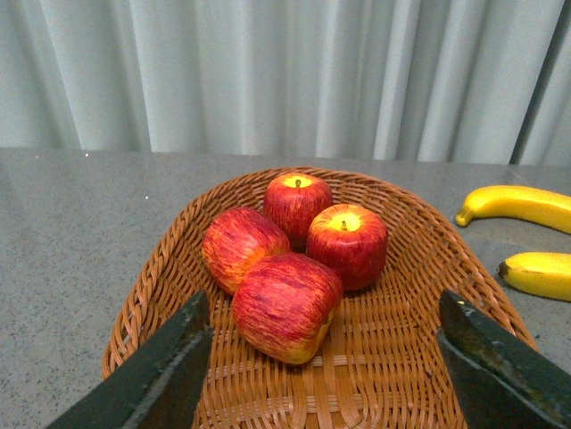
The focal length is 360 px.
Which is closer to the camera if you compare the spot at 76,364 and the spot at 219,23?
spot at 76,364
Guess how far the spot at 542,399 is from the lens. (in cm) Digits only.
6.4
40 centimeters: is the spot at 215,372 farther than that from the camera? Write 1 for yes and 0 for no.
0
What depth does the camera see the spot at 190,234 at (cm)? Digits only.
30.6
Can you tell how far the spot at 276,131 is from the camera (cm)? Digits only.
63.6
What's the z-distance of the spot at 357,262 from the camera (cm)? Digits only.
27.5
